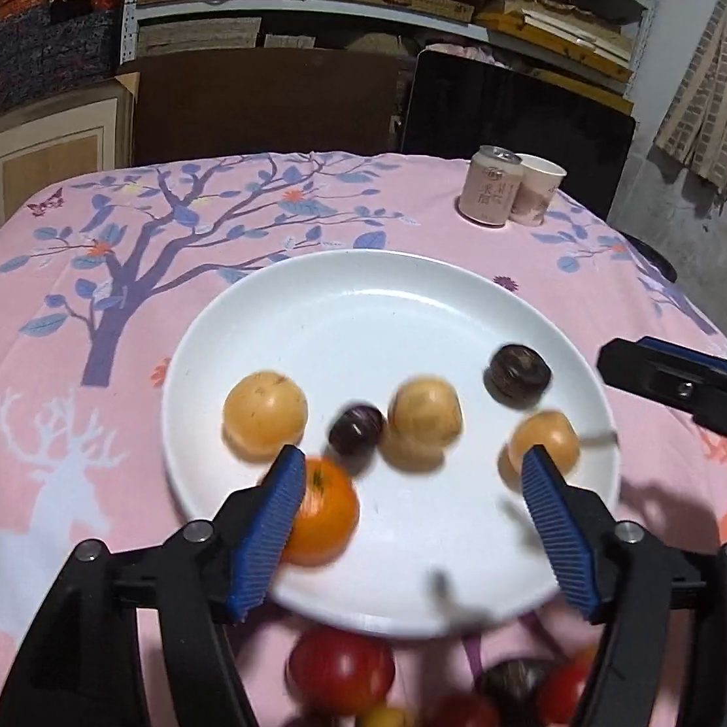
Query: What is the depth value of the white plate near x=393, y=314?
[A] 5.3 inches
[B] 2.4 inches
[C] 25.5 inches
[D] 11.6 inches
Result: D
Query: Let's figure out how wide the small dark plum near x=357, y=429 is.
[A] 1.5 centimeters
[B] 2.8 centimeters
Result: B
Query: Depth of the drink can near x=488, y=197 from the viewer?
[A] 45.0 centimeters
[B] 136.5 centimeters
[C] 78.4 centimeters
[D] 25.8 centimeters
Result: A
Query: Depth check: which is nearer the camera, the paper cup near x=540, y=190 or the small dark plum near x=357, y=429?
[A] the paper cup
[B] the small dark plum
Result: B
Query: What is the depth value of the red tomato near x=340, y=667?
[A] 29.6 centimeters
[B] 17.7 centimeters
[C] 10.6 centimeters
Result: C
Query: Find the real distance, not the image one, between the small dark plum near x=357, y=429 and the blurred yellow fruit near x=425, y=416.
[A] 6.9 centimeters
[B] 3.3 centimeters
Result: B
